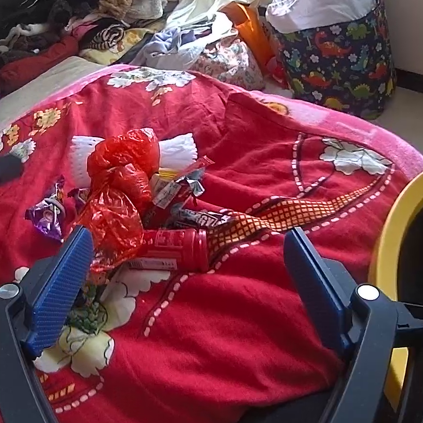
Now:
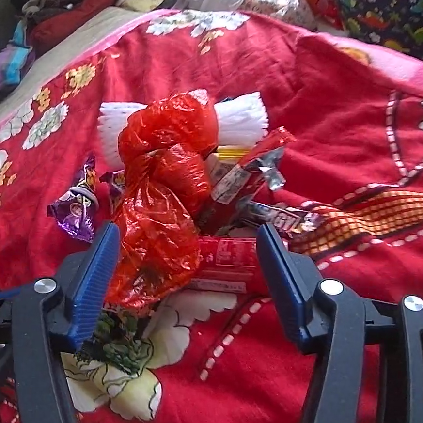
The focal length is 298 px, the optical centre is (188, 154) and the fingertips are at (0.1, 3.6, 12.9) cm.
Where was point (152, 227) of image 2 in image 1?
[111, 216]
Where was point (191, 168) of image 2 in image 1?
[139, 179]
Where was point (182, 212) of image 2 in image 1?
[132, 208]
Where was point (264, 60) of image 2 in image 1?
[201, 112]
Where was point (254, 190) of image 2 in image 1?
[183, 199]
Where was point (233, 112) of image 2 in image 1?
[171, 145]
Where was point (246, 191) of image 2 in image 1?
[178, 199]
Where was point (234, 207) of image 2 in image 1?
[169, 212]
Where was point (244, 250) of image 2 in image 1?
[175, 236]
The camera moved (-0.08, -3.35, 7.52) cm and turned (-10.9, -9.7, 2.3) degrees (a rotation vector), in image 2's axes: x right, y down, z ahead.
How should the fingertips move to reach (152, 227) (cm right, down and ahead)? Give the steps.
Same point in image 1: (111, 216)
Lens distortion: small
Corrected for the turn = (111, 216) rotated by (10.9, 9.7, -2.3) degrees = (166, 159)
Disparity in y = 159 − 227 = -68 px
Pixels from centre = 159 − 154 = 5 px
Depth = (focal length × move down − pixels from centre × move ahead) ÷ disparity = (298 × (-3.35) − 5 × 7.52) ÷ (-68) = (-998.3 − 37.6) ÷ (-68) = -1035.9 ÷ (-68) = 15.2 cm
Right of the camera ≈ -1.9 cm
Down from the camera ≈ 3.9 cm
Offset = (right, down, depth) − fingertips = (-1.9, 3.9, 15.2) − (0.1, 3.6, 12.9) = (-2.0, 0.3, 2.3) cm
Would closing now pinch that exact spot? no
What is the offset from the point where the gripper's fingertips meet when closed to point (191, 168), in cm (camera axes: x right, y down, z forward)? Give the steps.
Same point in image 1: (139, 179)
Lens distortion: small
Corrected for the turn = (139, 179) rotated by (10.9, 9.7, -2.3) degrees = (190, 123)
Disparity in y = 123 − 168 = -45 px
Pixels from centre = 123 − 154 = -31 px
Depth = (focal length × move down − pixels from centre × move ahead) ÷ disparity = (298 × (-3.35) − (-31) × 7.52) ÷ (-45) = (-998.3 − (-233.12)) ÷ (-45) = -765.18 ÷ (-45) = 17.0 cm
Right of the camera = (x − centre x) × depth ÷ focal length = (191 − 188) × 17.0 ÷ 298 = 0.2 cm
Down from the camera = (y − centre y) × depth ÷ focal length = (168 − 154) × 17.0 ÷ 298 = 0.8 cm
Offset = (right, down, depth) − fingertips = (0.2, 0.8, 17.0) − (0.1, 3.6, 12.9) = (0.1, -2.8, 4.1) cm
Would closing now pinch that exact spot? no
